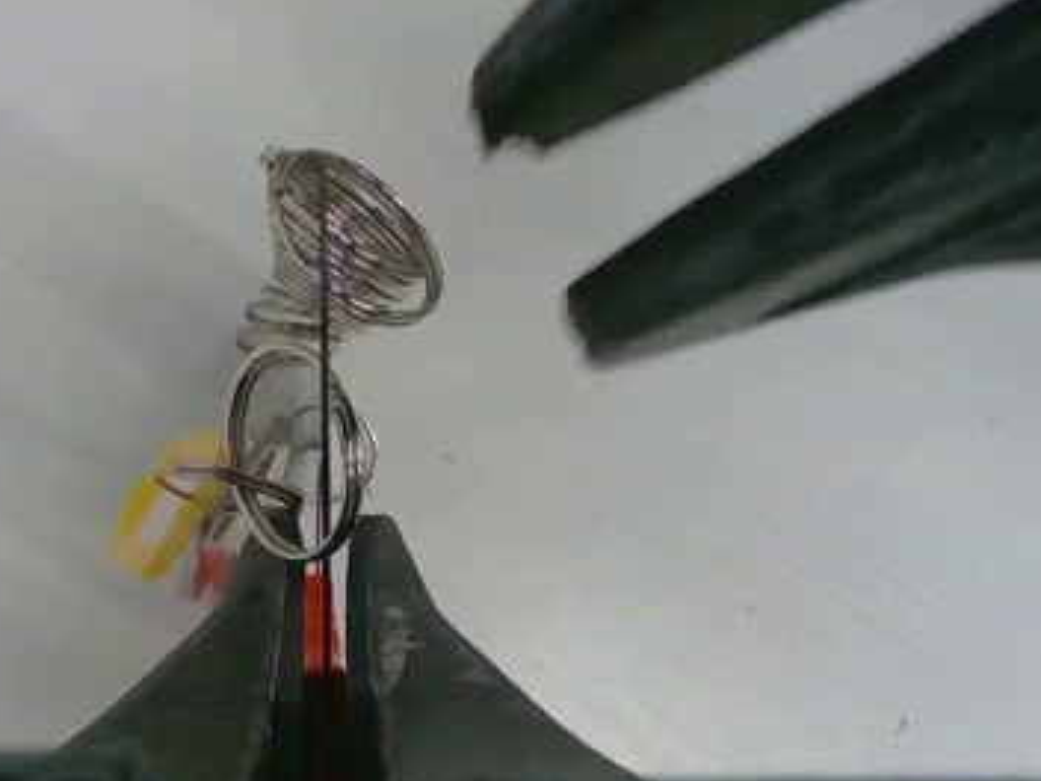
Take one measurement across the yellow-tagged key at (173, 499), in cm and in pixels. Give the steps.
True span ≈ 1.5 cm
Opposite edges: (144, 480), (203, 519)
Span in pixels = √((203 − 144)² + (519 − 480)²) = 71 px
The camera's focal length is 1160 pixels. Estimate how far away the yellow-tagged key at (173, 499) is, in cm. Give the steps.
Depth = focal length × true span / span in pixels = 1160 × 1.5 / 71 = 24.5 cm
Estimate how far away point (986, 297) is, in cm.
30.1
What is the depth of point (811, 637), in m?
0.258
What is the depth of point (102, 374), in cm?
25.3
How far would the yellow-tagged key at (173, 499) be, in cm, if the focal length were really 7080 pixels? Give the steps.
Depth = focal length × true span / span in pixels = 7080 × 1.5 / 71 = 149.6 cm
